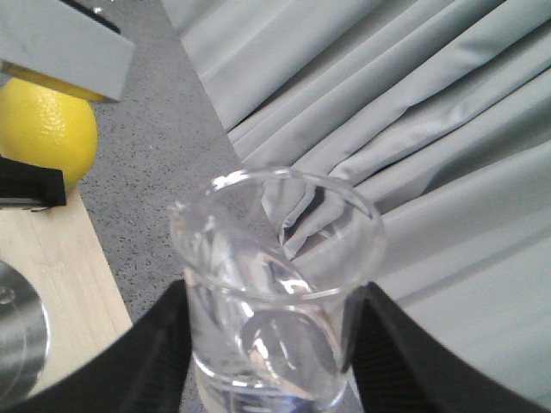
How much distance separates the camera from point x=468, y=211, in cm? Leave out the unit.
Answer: 52.1
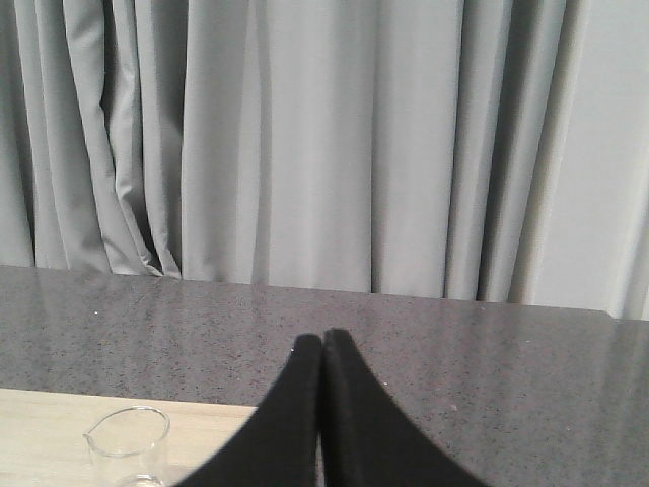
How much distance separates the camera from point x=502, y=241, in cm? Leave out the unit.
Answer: 73.8
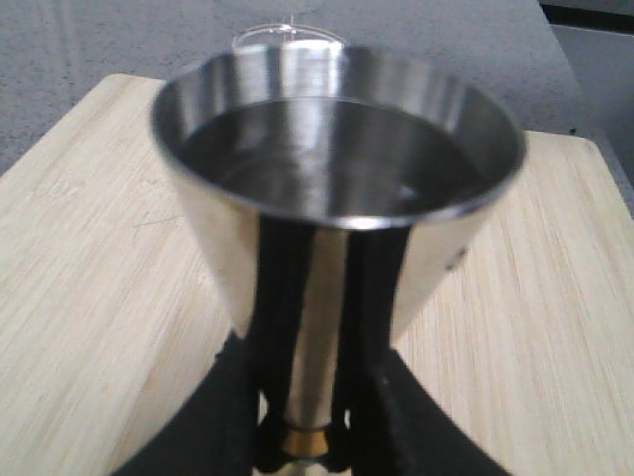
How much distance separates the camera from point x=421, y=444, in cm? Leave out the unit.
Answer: 7.6
